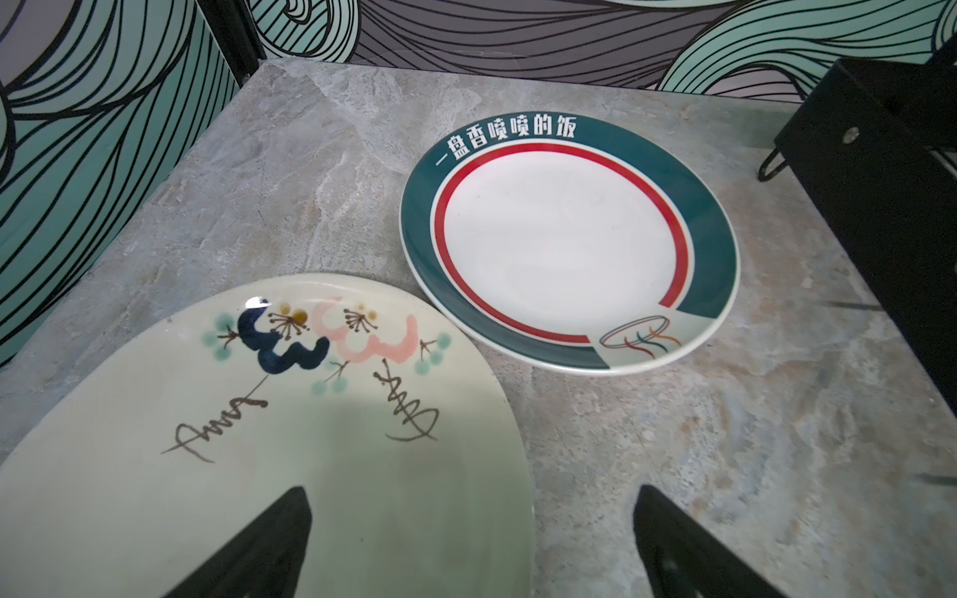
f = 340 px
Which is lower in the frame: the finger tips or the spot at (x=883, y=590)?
the spot at (x=883, y=590)
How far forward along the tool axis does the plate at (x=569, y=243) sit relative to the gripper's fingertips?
14.3 centimetres
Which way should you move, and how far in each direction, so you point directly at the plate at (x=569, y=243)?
6.2 centimetres to the right, 2.5 centimetres up
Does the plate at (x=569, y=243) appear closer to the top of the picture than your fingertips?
yes
